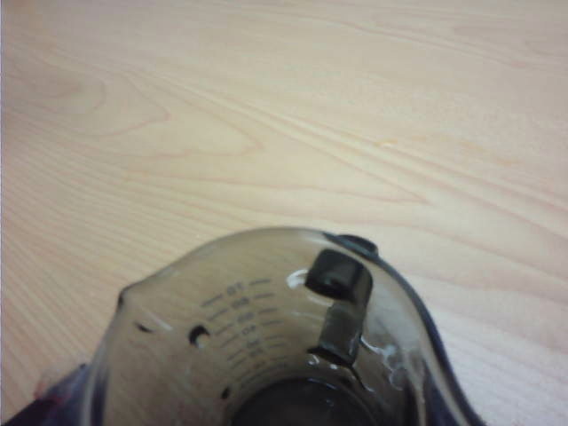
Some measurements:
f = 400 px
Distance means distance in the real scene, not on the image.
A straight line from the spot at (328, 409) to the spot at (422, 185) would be 10.6 cm long.
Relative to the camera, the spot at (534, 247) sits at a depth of 15.1 cm.
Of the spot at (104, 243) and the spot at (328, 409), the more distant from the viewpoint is the spot at (104, 243).
